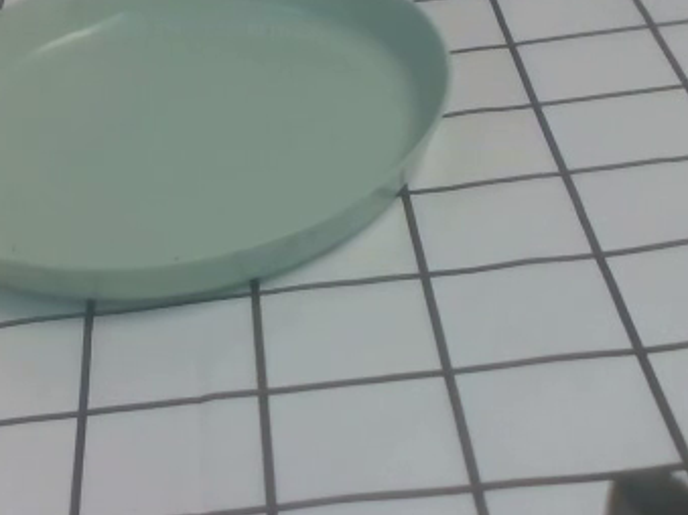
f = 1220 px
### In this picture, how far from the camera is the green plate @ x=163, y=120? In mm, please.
394 mm.

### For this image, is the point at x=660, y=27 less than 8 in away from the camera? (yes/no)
No.

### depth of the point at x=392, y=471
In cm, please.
28.1 cm.

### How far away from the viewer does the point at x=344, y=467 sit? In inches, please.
11.1 in.

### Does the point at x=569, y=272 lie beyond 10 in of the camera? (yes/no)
Yes.

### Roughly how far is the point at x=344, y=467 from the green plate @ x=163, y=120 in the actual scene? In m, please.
0.157 m.

